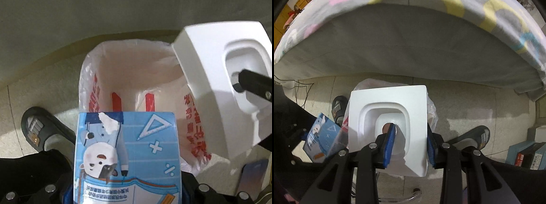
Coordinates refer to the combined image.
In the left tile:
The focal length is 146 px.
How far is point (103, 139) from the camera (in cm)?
8.3
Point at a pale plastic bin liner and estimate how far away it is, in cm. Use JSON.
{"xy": [141, 76], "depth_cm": 32.9}
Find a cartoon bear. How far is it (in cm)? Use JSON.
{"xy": [100, 158], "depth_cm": 7.8}
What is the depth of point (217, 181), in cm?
49.0
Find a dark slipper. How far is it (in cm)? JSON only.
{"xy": [43, 131], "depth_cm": 35.2}
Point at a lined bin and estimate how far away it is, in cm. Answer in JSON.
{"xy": [129, 74], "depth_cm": 31.6}
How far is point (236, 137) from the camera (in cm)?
7.5
